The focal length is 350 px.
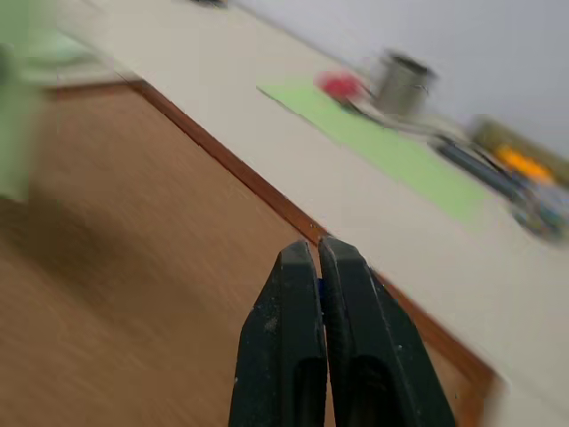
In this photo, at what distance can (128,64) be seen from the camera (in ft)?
1.28

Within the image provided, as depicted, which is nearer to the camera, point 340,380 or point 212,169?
point 340,380

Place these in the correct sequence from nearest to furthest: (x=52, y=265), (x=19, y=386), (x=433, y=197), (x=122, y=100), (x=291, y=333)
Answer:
(x=291, y=333), (x=19, y=386), (x=52, y=265), (x=122, y=100), (x=433, y=197)

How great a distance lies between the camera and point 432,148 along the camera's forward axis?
48.0cm

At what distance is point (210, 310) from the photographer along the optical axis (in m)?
0.18

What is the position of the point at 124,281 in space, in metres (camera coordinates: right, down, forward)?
(-0.081, 0.035, 0.183)

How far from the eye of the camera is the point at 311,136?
395 millimetres

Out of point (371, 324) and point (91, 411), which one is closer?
point (371, 324)

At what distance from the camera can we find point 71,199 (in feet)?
0.70

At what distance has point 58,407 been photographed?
0.14 meters

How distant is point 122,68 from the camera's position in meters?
0.38

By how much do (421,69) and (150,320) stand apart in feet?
1.76

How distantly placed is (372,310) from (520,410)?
0.679 feet

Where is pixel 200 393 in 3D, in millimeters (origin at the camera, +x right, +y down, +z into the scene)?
(-35, 78, 154)

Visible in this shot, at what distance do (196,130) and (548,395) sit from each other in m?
0.32

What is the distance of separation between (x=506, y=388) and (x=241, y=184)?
0.22 metres

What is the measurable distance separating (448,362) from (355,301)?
0.17 meters

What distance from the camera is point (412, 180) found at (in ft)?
1.28

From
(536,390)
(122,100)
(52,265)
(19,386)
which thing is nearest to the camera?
(19,386)

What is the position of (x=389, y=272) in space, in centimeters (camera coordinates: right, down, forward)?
(8.2, 4.3, 26.3)

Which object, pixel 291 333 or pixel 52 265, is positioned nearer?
pixel 291 333

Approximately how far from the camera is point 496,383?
0.21 meters

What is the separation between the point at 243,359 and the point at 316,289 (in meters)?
0.02
